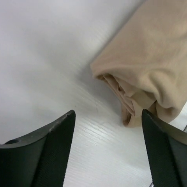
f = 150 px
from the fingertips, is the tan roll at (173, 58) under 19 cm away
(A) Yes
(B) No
A
